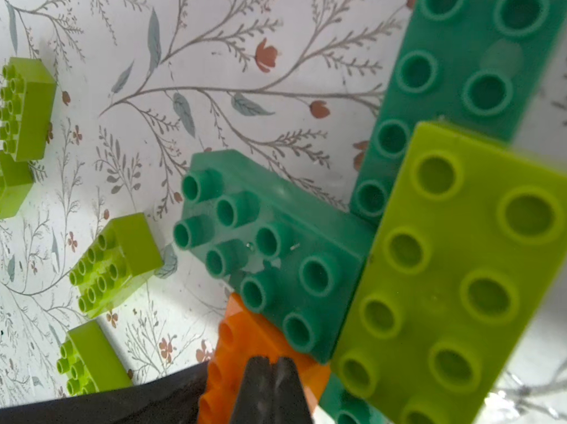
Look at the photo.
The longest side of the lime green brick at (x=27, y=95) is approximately 2.7 in.
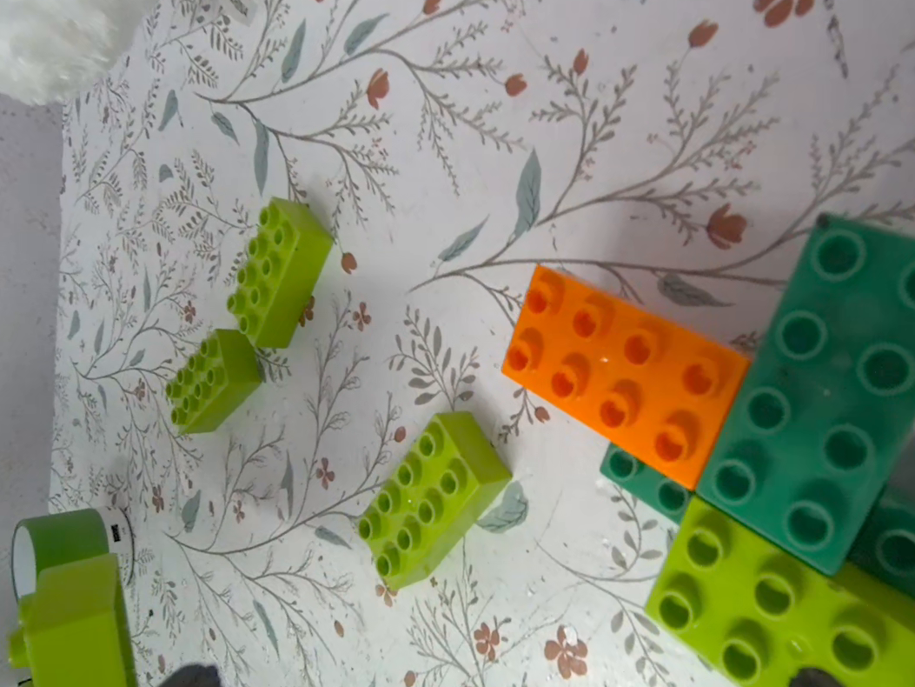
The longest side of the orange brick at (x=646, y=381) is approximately 2.4 in.
